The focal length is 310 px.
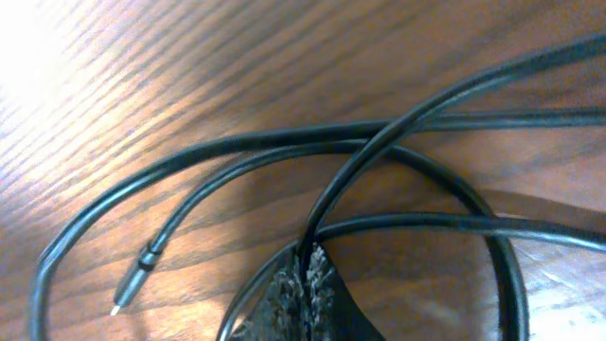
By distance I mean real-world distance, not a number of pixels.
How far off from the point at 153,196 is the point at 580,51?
13.9cm

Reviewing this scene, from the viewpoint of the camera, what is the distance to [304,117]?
0.098m

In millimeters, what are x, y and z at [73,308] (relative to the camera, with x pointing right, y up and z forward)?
(-103, -63, 138)

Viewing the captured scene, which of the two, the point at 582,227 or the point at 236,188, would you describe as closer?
the point at 582,227

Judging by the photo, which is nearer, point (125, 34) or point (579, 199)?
point (579, 199)

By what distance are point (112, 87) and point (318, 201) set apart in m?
0.101

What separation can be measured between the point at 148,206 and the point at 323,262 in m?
0.077

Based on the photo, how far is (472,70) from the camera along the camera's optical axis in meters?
0.081

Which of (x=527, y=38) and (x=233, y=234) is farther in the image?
(x=233, y=234)

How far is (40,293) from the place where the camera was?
0.481 ft

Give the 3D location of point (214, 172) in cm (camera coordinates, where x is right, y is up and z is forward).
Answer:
(-3.1, -0.1, 11.0)

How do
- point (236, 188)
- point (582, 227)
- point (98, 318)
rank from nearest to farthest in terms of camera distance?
point (582, 227) < point (236, 188) < point (98, 318)

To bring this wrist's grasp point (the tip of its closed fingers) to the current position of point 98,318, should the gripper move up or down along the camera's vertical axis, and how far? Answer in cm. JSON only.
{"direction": "down", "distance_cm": 3.0}

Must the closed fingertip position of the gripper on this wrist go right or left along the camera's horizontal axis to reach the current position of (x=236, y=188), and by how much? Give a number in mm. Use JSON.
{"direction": "left", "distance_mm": 22}

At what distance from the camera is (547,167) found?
7.5 centimetres

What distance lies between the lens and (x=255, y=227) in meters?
0.104

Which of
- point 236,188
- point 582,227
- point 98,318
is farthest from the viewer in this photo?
point 98,318

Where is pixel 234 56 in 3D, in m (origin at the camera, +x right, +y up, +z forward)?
(-0.023, 0.039, 0.107)

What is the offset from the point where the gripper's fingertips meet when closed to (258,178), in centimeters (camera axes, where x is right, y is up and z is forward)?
(-1.4, 3.2, 0.9)

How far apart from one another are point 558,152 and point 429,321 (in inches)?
2.16

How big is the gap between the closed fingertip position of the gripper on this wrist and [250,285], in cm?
2.1

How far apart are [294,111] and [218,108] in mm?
29

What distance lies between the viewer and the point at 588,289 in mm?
73

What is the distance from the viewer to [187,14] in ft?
0.372

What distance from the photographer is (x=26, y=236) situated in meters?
0.150

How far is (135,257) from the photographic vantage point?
0.124m
